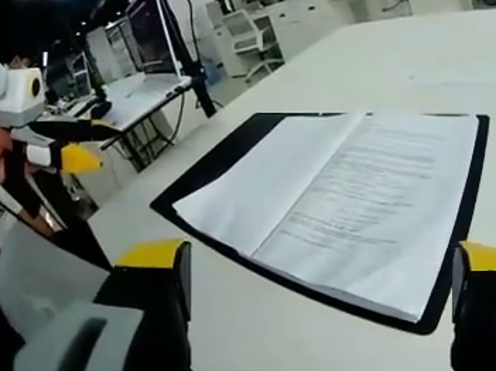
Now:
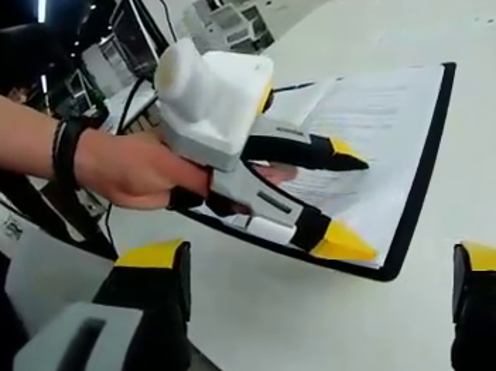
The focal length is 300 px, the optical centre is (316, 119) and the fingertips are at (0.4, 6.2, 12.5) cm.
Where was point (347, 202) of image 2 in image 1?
[382, 249]
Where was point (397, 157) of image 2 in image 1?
[436, 208]
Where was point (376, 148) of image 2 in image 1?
[414, 197]
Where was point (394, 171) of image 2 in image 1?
[433, 222]
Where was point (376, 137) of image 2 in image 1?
[414, 185]
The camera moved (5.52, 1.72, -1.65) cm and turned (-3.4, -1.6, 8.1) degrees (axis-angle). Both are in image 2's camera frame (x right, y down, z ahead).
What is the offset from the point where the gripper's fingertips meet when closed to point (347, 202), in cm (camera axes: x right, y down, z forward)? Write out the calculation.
Match in image 1: (382, 249)
Lens distortion: too large to triangulate
Depth ≈ 27.2 cm
Right of the camera ≈ 2.9 cm
Down from the camera ≈ 7.7 cm
From the fingertips = (right, down, depth) − fingertips = (2.9, 7.7, 27.2) − (0.4, 6.2, 12.5) = (2.5, 1.5, 14.7) cm
Between the fingers? no
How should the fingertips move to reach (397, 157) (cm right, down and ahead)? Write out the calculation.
Match in image 1: (436, 208)
Lens distortion: too large to triangulate
Depth ≈ 29.3 cm
Right of the camera ≈ 8.2 cm
Down from the camera ≈ 3.8 cm
From the fingertips = (right, down, depth) − fingertips = (8.2, 3.8, 29.3) − (0.4, 6.2, 12.5) = (7.8, -2.4, 16.8) cm
Between the fingers? no
